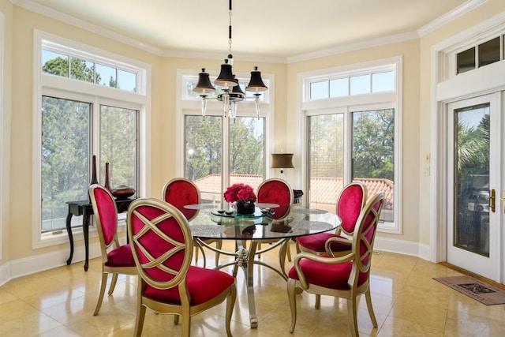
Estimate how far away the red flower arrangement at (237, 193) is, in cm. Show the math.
Edge pixels: (223, 194), (254, 192)
Actual size ≈ 28.1 cm
Apparent size = √((254 - 223)² + (194 - 192)²) = 31 px
Focal length ≈ 330 px
Distance from the camera = focal length · actual size / apparent size = 330 · 28.1 / 31 = 299.1 cm
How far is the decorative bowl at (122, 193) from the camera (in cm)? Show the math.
Edge pixels: (112, 195), (134, 189)
Actual size ≈ 29.0 cm
Apparent size = √((134 - 112)² + (195 - 189)²) = 23 px
Distance from the camera = focal length · actual size / apparent size = 330 · 29.0 / 23 = 416.1 cm
